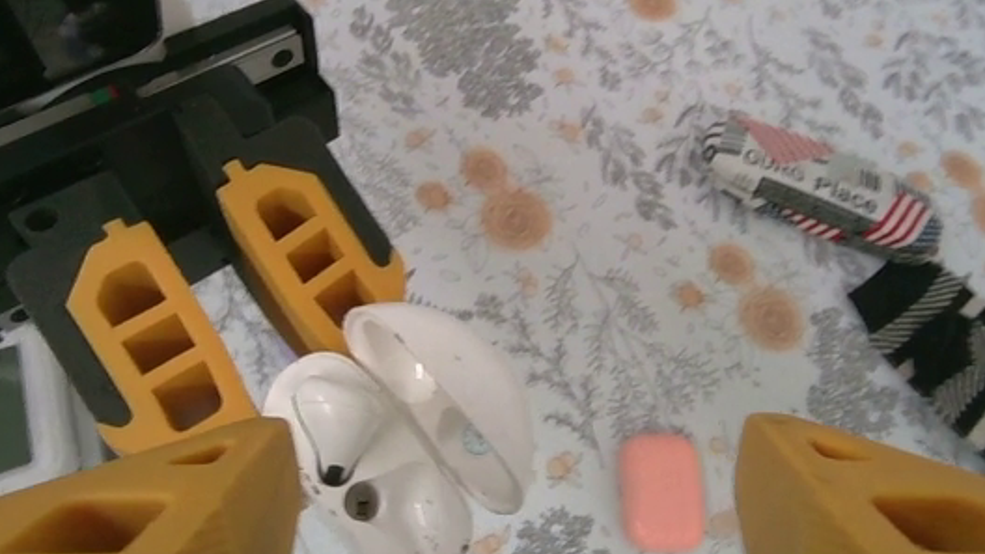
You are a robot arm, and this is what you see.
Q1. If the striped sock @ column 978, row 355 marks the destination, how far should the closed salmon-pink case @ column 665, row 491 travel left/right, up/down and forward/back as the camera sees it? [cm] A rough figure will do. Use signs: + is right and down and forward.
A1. 21, -6, 6

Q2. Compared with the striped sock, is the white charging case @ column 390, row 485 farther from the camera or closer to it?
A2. closer

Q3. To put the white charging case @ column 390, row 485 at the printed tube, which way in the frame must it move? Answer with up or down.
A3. up

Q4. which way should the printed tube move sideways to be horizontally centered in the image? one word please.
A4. left

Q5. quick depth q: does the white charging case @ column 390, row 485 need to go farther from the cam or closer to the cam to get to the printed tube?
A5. farther

